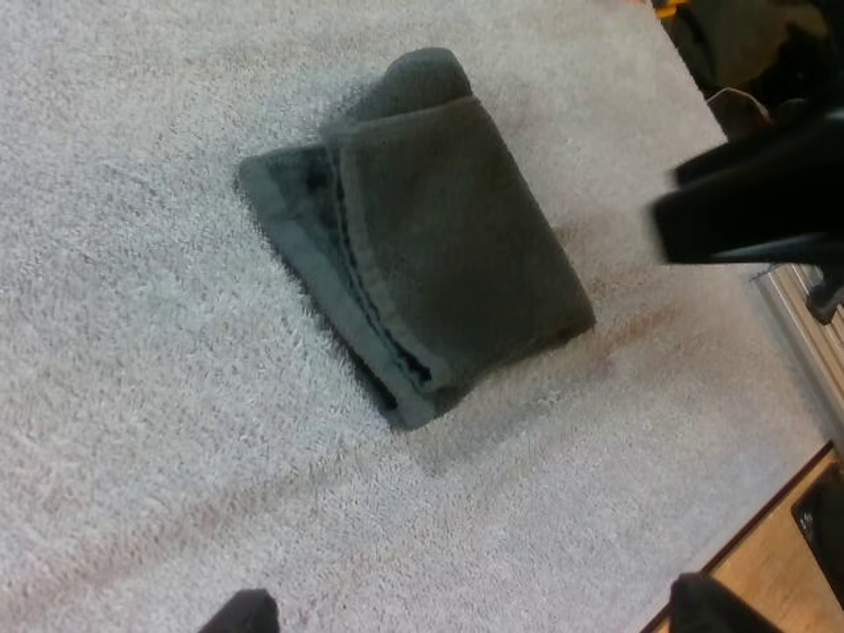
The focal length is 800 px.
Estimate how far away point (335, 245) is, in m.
0.359
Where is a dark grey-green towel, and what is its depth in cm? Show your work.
Position in the image: (409, 223)
Edge pixels: (343, 117), (490, 369)
Span in the image = sqrt((490 - 343)^2 + (369 - 117)^2) = 292 px
Actual span ≈ 14.0 cm
Depth = focal length * actual span / span in the image = 800 * 14.0 / 292 = 38.4 cm
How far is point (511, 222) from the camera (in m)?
0.425
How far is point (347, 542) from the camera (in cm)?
31.2
